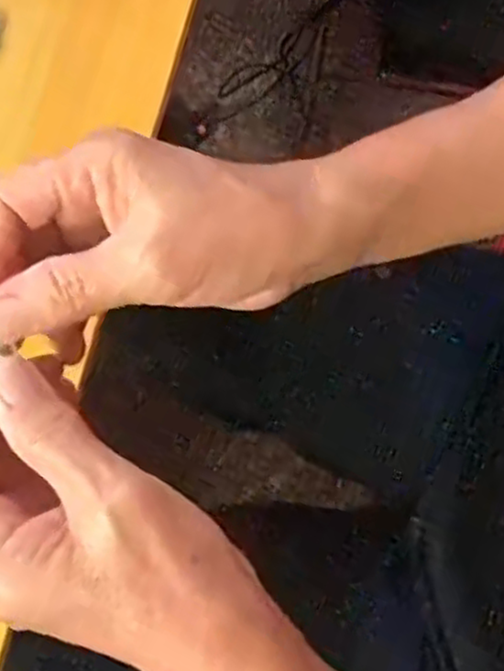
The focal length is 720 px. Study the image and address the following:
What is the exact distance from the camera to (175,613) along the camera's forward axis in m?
0.228

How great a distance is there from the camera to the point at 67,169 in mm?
246

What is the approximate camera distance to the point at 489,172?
11.84 inches

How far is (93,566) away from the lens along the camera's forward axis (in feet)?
0.738

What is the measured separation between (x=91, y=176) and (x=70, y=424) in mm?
85

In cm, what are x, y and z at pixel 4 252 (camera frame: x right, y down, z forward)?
(-8.6, -2.9, 24.8)

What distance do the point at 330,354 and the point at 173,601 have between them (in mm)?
141

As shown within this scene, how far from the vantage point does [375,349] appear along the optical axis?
1.070 feet

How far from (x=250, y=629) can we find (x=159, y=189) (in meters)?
0.146

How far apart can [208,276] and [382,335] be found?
0.353 feet

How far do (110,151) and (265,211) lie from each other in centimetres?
5.8

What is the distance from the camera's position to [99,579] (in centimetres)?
22.5

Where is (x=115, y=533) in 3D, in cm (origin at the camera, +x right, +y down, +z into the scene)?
(-4.2, 6.1, 22.8)

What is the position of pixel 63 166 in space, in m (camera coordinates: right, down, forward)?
(-0.066, -0.059, 0.247)

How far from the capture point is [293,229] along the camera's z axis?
0.248 metres

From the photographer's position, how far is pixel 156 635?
23.2 centimetres

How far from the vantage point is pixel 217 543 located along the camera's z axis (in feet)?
0.828

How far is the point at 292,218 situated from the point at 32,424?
0.112 meters
